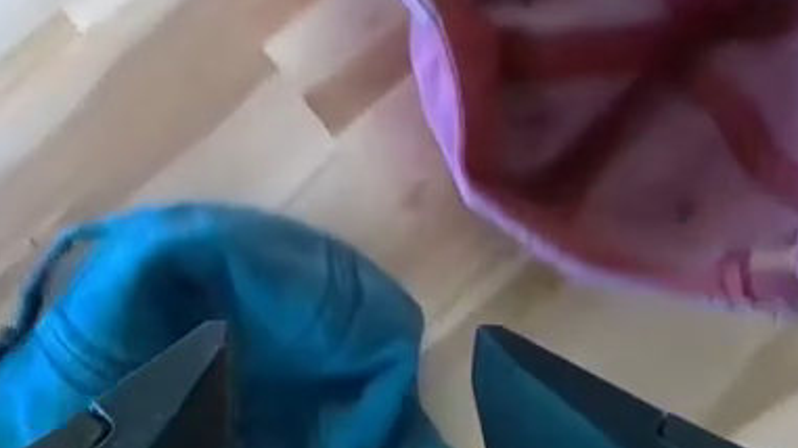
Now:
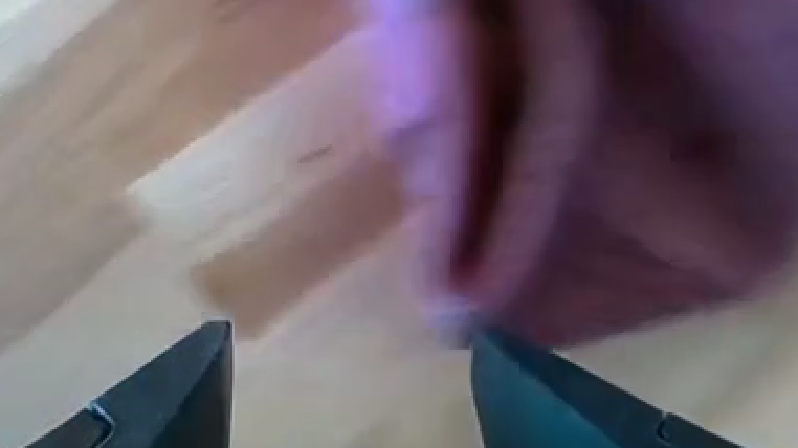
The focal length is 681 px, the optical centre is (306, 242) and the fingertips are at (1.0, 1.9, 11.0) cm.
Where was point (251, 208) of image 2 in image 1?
[333, 55]
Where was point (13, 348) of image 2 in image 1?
[205, 139]
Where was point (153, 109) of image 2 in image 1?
out of view
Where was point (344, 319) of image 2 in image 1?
[393, 122]
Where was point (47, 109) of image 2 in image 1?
[213, 0]
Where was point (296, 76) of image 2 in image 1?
out of view
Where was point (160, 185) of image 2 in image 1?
[280, 42]
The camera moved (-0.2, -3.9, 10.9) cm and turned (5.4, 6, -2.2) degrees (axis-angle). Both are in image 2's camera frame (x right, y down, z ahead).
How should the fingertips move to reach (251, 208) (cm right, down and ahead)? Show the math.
Same point in image 1: (333, 55)
Lens distortion: small
Without the rotation = (333, 55) rotated by (-5.4, -6, 2.2) degrees = (268, 122)
Disparity in y = 122 - 208 = -86 px
Pixels from centre = 122 - 242 = -120 px
Depth = (focal length * move down - pixels from centre * move ahead) / disparity = (681 * (-3.9) - (-120) * 10.9) / (-86) = (-2655.9 - (-1308)) / (-86) = -1347.9 / (-86) = 15.7 cm
Right of the camera = (x - centre x) * depth / focal length = (251 - 306) * 15.7 / 681 = -1.3 cm
Down from the camera = (y - centre y) * depth / focal length = (208 - 242) * 15.7 / 681 = -0.8 cm
Offset = (right, down, depth) - fingertips = (-1.3, -0.8, 15.7) - (1.0, 1.9, 11.0) = (-2.3, -2.7, 4.7) cm
Between the fingers? no
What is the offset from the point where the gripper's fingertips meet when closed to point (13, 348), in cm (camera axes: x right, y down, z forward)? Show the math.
Same point in image 1: (205, 139)
Lens distortion: small
Without the rotation = (205, 139) rotated by (-5.4, -6, 2.2) degrees = (135, 197)
Disparity in y = 197 - 348 = -151 px
Pixels from centre = 197 - 242 = -45 px
Depth = (focal length * move down - pixels from centre * move ahead) / disparity = (681 * (-3.9) - (-45) * 10.9) / (-151) = (-2655.9 - (-490.5)) / (-151) = -2165.4 / (-151) = 14.3 cm
Right of the camera = (x - centre x) * depth / focal length = (13 - 306) * 14.3 / 681 = -6.2 cm
Down from the camera = (y - centre y) * depth / focal length = (348 - 242) * 14.3 / 681 = 2.2 cm
Offset = (right, down, depth) - fingertips = (-6.2, 2.2, 14.3) - (1.0, 1.9, 11.0) = (-7.2, 0.3, 3.3) cm
Between the fingers? no
